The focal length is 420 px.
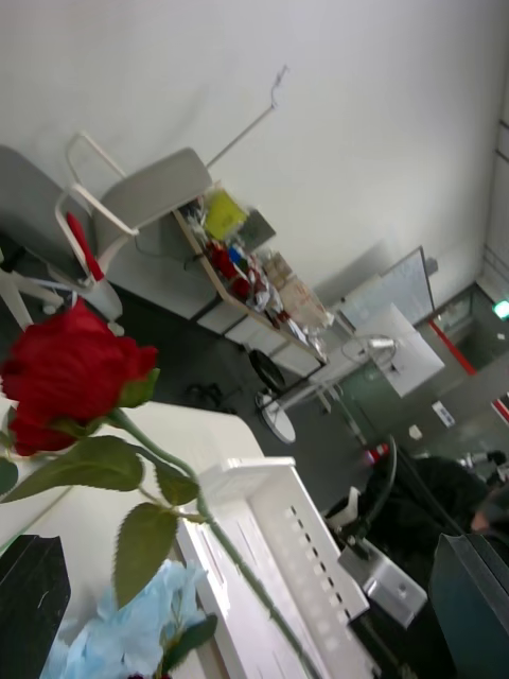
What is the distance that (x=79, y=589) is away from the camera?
16.04 inches

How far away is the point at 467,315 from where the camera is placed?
5.976 meters

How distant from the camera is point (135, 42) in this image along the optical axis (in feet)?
5.249

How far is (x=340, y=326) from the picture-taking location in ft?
13.630

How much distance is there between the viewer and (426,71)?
2.438 metres

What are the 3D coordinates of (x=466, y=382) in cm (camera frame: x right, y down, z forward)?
(292.1, 58.5, 565.3)

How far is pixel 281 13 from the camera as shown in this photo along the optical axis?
1.772 m

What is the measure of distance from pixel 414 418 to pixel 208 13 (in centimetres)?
538.2

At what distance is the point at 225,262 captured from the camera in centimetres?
199.3

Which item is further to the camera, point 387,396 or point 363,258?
point 387,396

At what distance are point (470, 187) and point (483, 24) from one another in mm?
1604

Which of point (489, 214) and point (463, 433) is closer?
point (489, 214)

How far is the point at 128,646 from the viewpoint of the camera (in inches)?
12.92

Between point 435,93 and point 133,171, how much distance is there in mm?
1994

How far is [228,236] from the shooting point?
7.987ft

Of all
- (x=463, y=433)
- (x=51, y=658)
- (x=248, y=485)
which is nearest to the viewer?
(x=51, y=658)

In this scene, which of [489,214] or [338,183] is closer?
[338,183]

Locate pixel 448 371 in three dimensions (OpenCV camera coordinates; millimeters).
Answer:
(2784, 458, 5891)

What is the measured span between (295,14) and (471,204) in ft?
9.749

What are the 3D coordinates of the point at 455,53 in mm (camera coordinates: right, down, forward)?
(1207, -1703, 2442)

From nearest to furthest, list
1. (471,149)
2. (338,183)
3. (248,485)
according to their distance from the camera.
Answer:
(248,485), (338,183), (471,149)

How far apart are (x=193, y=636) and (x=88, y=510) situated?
175 mm

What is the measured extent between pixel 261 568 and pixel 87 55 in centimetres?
182.4
